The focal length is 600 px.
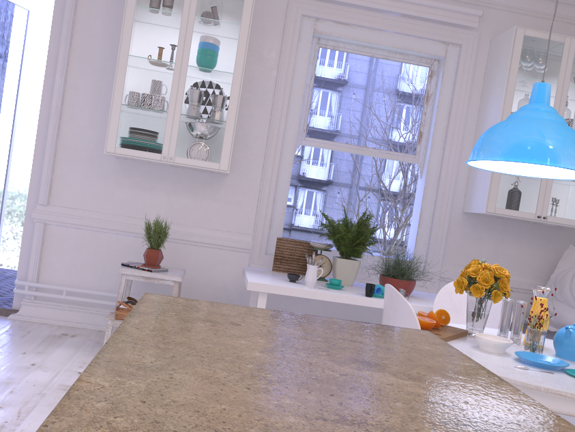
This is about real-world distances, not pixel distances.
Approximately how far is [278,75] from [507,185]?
180cm

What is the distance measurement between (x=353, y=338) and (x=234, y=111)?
3.03m

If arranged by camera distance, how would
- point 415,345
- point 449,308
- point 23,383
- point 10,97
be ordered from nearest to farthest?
point 415,345 → point 23,383 → point 449,308 → point 10,97

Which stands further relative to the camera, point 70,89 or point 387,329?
point 70,89

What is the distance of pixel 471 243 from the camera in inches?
183

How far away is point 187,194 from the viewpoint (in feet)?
14.4

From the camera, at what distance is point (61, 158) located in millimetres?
4289

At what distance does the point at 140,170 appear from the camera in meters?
4.35

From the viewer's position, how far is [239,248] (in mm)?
4432

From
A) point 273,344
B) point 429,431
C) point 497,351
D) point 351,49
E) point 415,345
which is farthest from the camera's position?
point 351,49

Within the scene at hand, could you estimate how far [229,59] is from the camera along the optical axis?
13.1 ft

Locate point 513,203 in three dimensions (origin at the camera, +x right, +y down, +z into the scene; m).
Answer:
(1.58, -0.09, 4.25)

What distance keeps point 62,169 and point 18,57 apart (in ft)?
4.93

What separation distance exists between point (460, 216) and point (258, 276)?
178cm

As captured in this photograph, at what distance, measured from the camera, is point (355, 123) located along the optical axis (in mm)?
4660

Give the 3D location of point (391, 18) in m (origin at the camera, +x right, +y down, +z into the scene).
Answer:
(0.77, -1.46, 4.51)

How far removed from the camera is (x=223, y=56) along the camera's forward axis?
400 cm

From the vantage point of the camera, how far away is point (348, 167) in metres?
7.91

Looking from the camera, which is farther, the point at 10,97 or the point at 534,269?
the point at 10,97

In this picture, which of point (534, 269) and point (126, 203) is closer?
point (126, 203)

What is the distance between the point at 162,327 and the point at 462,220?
3.93 metres

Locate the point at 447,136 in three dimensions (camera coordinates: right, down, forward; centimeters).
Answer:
(121, -60, 460)

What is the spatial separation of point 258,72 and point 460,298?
218cm
